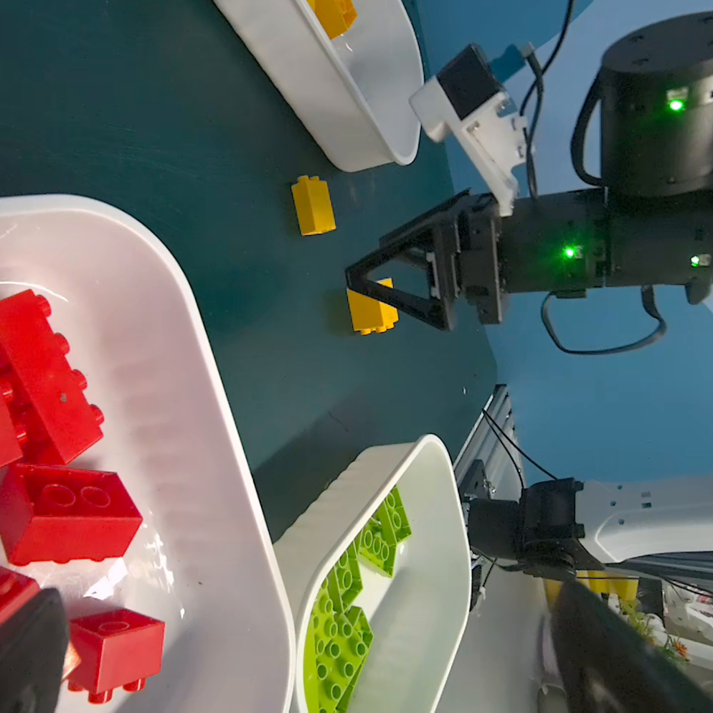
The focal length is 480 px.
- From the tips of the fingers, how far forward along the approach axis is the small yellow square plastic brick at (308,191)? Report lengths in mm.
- Approx. 318 millimeters.
